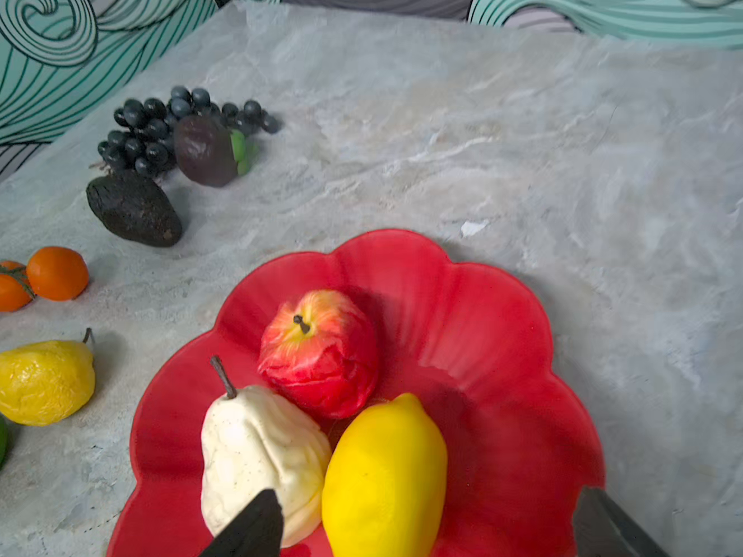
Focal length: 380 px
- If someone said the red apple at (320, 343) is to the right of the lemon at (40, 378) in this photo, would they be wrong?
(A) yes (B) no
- (B)
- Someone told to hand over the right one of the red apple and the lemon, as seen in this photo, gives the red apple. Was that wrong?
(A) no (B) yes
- (A)
